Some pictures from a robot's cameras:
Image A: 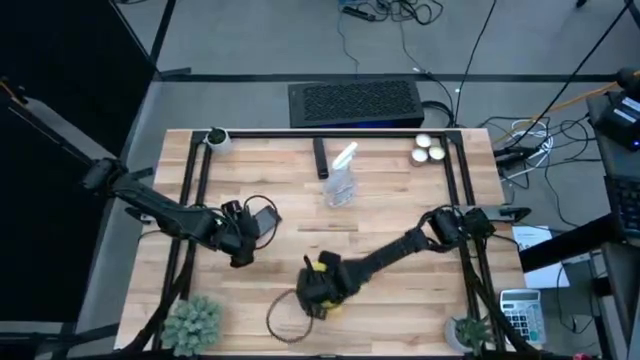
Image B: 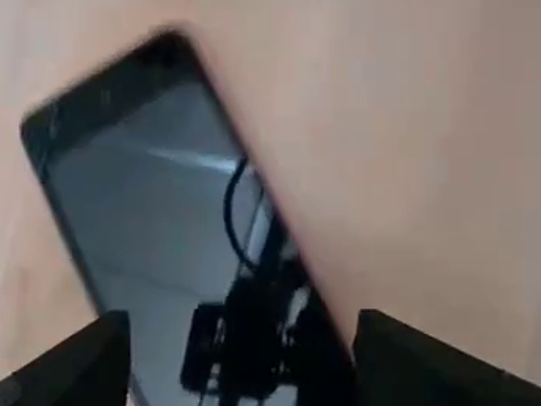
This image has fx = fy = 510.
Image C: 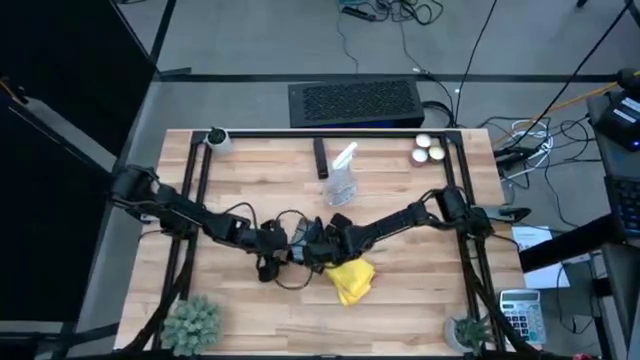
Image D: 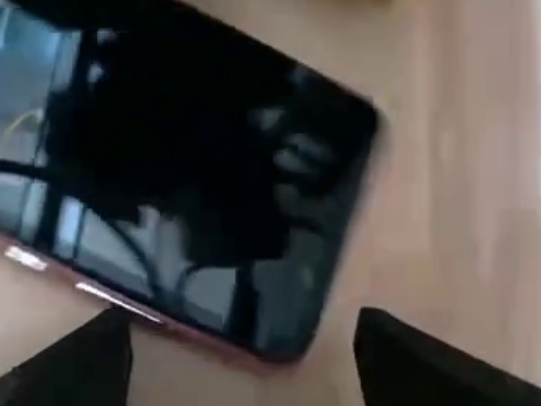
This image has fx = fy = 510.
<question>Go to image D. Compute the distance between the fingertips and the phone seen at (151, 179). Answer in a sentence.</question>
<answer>I estimate 3.9 cm.</answer>
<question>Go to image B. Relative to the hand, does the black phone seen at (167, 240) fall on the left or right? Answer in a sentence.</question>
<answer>I'm going with left.</answer>
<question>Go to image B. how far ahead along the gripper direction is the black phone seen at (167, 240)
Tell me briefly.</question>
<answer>The black phone seen at (167, 240): 7.3 cm.</answer>
